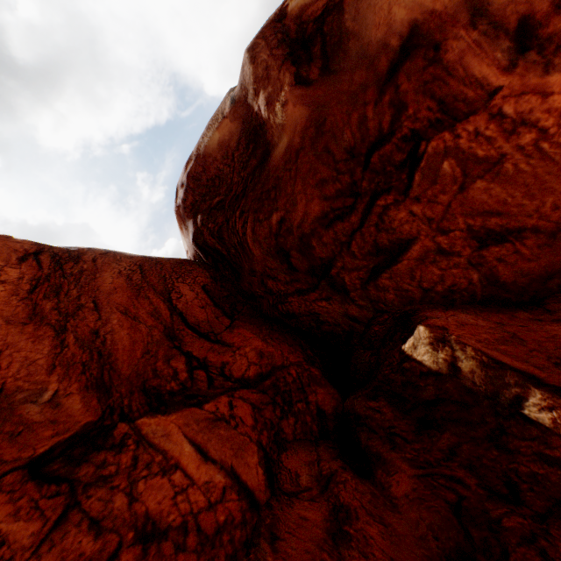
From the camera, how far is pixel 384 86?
6891 mm

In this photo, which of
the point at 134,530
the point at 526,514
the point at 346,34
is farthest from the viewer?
the point at 346,34

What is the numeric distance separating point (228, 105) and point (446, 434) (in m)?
12.1

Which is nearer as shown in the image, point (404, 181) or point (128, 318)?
point (404, 181)

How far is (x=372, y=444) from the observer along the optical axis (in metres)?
6.09

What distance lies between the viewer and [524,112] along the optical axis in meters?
5.18

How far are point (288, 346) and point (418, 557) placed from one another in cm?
648

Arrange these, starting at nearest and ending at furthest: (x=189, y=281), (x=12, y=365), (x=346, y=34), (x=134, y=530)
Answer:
(x=134, y=530)
(x=12, y=365)
(x=346, y=34)
(x=189, y=281)

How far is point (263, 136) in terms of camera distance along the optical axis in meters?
9.73

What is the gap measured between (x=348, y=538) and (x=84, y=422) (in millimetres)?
5277

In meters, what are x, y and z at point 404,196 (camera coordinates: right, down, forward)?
(3.01, -2.03, 6.80)

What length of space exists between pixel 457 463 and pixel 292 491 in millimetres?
3110

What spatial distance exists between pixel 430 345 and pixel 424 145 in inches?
174

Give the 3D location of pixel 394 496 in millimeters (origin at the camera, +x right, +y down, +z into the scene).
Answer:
(1980, 3740, 4855)

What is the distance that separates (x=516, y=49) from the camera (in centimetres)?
499

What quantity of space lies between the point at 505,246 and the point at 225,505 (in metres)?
8.00

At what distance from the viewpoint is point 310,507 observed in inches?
196

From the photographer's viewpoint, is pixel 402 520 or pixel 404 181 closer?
pixel 402 520

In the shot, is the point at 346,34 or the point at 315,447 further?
the point at 346,34

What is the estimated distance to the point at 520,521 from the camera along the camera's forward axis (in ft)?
12.3

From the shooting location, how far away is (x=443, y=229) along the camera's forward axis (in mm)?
6715

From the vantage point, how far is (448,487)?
4.64m

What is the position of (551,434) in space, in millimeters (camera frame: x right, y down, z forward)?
(4216, 2391, 4359)
